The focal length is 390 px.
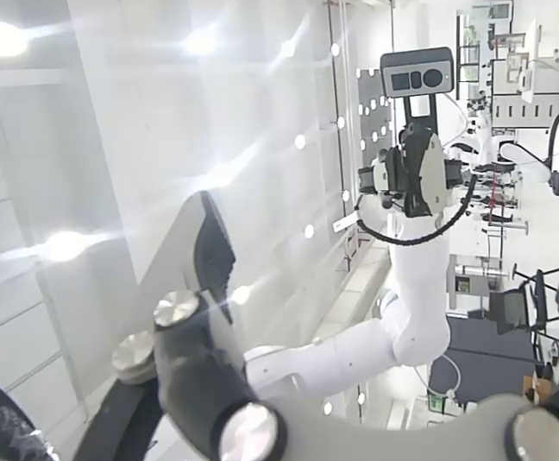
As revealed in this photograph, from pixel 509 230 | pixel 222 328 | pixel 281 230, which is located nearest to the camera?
pixel 222 328

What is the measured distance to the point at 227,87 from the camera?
17.883 feet

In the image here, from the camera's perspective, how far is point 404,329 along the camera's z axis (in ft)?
2.04

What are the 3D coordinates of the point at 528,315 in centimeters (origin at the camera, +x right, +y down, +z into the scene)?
(183.8, 66.8, 260.6)

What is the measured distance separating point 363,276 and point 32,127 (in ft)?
18.40

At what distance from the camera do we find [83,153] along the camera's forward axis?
4233 millimetres

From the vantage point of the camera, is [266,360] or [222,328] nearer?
[222,328]

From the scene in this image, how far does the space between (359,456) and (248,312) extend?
633.4cm

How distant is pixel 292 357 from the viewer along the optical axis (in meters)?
0.73

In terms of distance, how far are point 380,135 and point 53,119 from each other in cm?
538.6

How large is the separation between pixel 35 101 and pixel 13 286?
1583 millimetres

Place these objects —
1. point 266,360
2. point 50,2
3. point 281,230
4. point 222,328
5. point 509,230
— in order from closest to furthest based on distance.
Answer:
1. point 222,328
2. point 266,360
3. point 50,2
4. point 509,230
5. point 281,230

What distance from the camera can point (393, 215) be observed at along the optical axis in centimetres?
40.8

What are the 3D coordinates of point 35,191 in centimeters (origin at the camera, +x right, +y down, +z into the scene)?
(-201.1, -41.2, 417.5)

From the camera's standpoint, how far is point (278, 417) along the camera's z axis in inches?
2.97

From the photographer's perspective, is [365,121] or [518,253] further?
[365,121]

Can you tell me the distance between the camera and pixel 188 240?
4.81 inches

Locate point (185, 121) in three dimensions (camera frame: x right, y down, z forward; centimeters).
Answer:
(-107.2, -134.5, 501.9)

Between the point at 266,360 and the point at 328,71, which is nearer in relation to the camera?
the point at 266,360

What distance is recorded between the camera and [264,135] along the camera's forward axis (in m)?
6.14

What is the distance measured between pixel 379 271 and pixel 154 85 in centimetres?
518.6

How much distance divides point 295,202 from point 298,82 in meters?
2.09

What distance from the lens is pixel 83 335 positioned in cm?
490.8
